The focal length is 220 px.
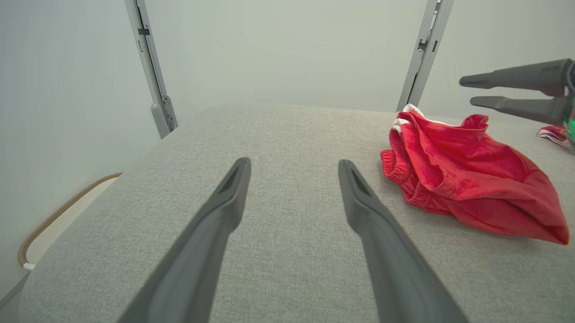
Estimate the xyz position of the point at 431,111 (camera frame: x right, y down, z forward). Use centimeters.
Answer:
(55.7, -16.6, 84.1)

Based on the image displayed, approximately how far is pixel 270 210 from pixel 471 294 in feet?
0.68

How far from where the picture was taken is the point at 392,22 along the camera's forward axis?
2.329 ft

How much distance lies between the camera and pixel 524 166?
0.732 ft

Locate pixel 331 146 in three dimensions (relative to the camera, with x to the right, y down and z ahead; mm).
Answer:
(71, -13, 360)

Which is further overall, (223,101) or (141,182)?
(223,101)

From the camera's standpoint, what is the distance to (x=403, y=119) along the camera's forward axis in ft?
0.97

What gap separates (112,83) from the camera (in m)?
0.63

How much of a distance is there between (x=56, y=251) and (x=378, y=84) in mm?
916

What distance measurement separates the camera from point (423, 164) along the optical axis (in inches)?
9.65

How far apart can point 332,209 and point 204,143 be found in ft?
0.81

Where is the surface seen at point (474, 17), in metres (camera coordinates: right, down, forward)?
(0.589, -0.435, 0.663)

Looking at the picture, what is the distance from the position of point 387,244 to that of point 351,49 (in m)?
0.83

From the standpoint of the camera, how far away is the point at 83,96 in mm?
548

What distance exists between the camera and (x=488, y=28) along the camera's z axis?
2.211 ft

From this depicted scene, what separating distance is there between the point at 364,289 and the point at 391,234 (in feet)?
0.53

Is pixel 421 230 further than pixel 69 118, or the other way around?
pixel 69 118

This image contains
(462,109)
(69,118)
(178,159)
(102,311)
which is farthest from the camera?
(462,109)

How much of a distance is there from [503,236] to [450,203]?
0.240ft

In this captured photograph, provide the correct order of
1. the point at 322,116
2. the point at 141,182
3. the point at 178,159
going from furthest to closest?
the point at 322,116 → the point at 178,159 → the point at 141,182

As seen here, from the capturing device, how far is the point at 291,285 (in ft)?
0.65

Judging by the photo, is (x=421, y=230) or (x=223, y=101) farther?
(x=223, y=101)

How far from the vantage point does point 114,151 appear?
66.1 centimetres
